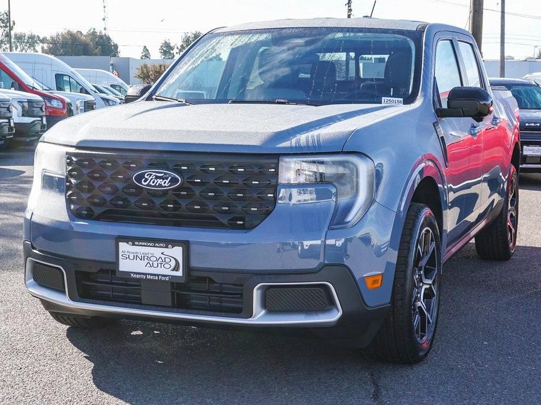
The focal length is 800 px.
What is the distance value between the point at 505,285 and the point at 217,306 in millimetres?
3119

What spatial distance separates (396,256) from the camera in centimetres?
375

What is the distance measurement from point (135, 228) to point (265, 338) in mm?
1253

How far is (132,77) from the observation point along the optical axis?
77910mm

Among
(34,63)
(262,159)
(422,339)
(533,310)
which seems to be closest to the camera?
(262,159)

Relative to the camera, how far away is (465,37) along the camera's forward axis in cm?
598

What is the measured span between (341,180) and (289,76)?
1.50 meters

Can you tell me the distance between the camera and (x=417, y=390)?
3781 millimetres

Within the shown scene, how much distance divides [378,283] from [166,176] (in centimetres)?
107

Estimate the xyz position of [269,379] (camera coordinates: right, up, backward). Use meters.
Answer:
(-0.01, -0.86, -3.86)

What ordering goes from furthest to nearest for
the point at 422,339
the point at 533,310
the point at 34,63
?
the point at 34,63
the point at 533,310
the point at 422,339

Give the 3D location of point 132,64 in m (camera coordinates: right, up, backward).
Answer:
(-13.47, 13.53, -77.78)

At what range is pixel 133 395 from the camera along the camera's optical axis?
365cm

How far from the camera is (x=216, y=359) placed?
4120 millimetres

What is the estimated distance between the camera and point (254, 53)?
17.0 feet

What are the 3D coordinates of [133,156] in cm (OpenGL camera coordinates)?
(-62, 21, -362)

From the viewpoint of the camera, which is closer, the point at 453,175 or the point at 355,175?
the point at 355,175

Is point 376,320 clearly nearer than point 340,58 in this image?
Yes

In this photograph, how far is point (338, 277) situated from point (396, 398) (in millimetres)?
683

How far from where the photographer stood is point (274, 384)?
12.5 feet

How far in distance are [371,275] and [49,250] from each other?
1.51 m

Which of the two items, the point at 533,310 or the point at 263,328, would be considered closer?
the point at 263,328

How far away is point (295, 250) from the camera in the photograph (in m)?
3.40
